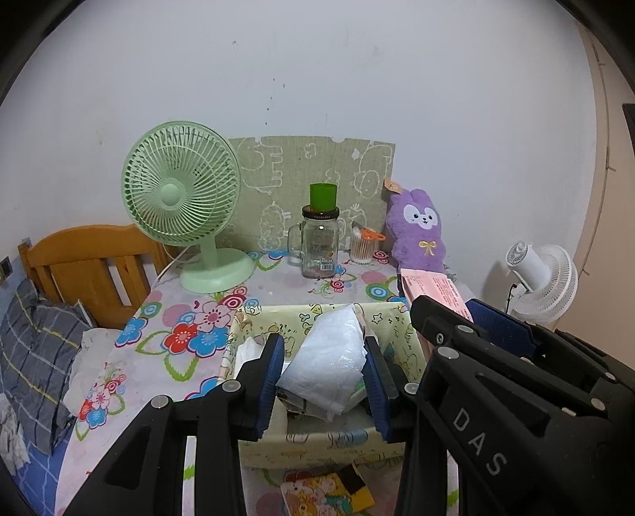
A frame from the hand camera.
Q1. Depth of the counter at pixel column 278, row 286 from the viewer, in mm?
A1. 477

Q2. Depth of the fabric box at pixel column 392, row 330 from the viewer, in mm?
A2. 284

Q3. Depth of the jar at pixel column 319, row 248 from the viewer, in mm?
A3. 465

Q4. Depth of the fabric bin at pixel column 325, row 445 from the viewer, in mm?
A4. 140

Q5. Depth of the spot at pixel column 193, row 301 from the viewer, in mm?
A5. 419

